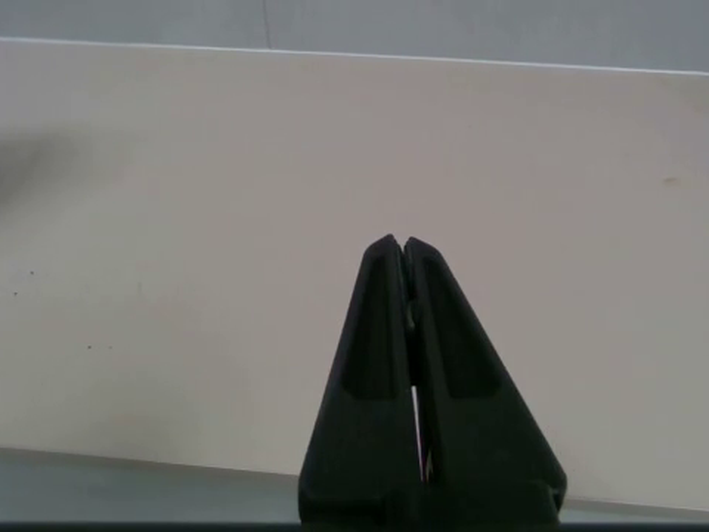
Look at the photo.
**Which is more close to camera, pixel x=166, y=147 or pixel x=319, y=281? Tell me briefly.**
Should be pixel x=319, y=281.

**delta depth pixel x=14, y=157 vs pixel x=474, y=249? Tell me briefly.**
It's 7.3 cm deeper.

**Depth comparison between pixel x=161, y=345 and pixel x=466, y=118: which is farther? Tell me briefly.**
That's pixel x=466, y=118.

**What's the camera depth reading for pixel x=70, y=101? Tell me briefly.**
52.0 cm, roughly.

